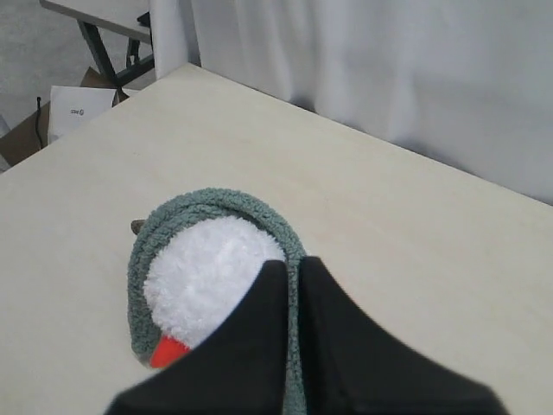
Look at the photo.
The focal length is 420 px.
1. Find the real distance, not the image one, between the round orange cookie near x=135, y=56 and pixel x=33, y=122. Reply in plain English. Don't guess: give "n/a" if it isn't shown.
n/a
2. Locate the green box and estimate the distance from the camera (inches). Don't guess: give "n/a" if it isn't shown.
n/a
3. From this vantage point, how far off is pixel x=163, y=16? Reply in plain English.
28.8 inches, roughly.
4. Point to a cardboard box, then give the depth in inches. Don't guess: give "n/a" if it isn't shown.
x=78, y=107, 50.5 inches
